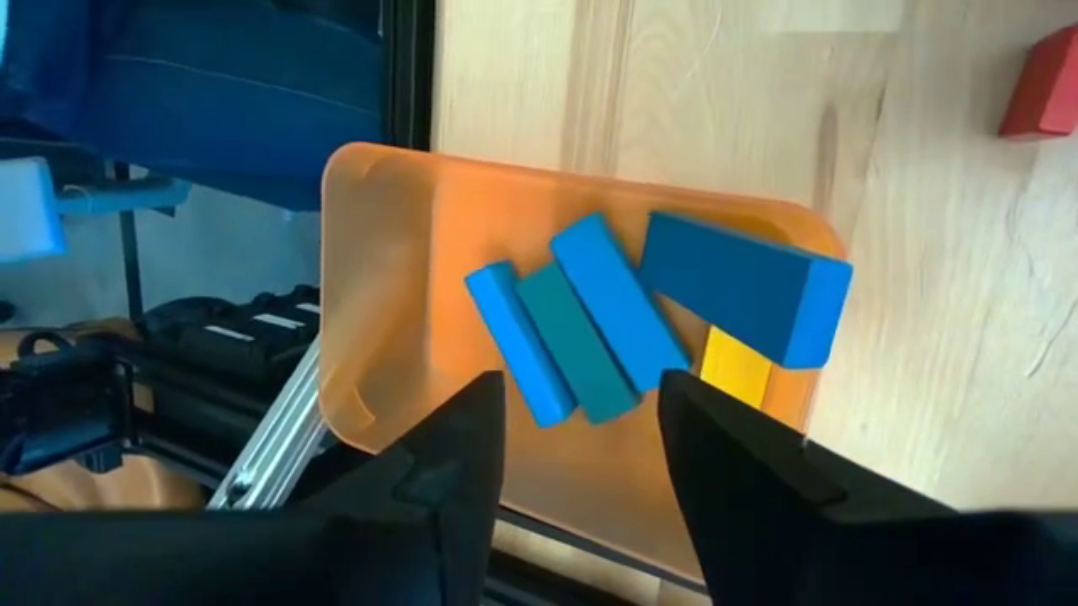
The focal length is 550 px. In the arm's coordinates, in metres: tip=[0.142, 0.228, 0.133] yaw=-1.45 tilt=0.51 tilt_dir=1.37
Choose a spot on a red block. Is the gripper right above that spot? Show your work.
Red block: at (1045, 85)
Where the gripper would land: (690, 314)
Gap right in the picture ≈ 0.088 m
Gap up in the picture ≈ 0.071 m
Picture right, in the arm's axes = (cos(yaw), sin(yaw)) = (cos(-1.45), sin(-1.45)) = (0.121, -0.993)
Picture up, in the arm's axes = (-sin(yaw), cos(yaw)) = (0.993, 0.121)
Move = gap right · picture right + gap up · picture up = 0.088 · (0.121, -0.993) + 0.071 · (0.993, 0.121) = (0.081, -0.079) m
Target = tip + move = (0.142, 0.228) + (0.081, -0.079) = (0.223, 0.149) m
Length of the move = √(0.081² + (-0.079)²) = 0.113 m
Lined up (within 0.02 m)? 0.113 ≥ 0.02, so no
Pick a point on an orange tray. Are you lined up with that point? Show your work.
Orange tray: at (389, 287)
Where the gripper would land: (690, 314)
Gap right in the picture ≈ -0.147 m
Gap up in the picture ≈ -0.005 m (as if seen from straight overhead; perspective puts the point's pixel above the landing spot)
Picture right, in the arm's axes = (cos(yaw), sin(yaw)) = (cos(-1.45), sin(-1.45)) = (0.121, -0.993)
Picture up, in the arm's axes = (-sin(yaw), cos(yaw)) = (0.993, 0.121)
Move = gap right · picture right + gap up · picture up = -0.147 · (0.121, -0.993) + (-0.005) · (0.993, 0.121) = (-0.023, 0.145) m
Target = tip + move = (0.142, 0.228) + (-0.023, 0.145) = (0.119, 0.373) m
Length of the move = √((-0.023)² + 0.145²) = 0.147 m
Lined up (within 0.02 m)? 0.147 ≥ 0.02, so no
